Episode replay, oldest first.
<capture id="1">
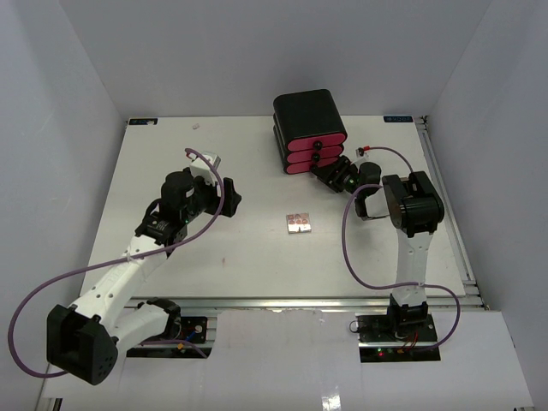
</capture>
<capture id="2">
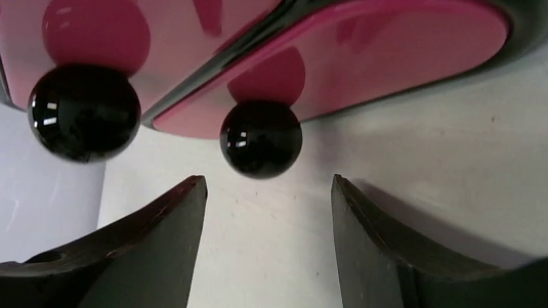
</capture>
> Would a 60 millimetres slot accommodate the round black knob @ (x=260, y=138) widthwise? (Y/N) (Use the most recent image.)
Y
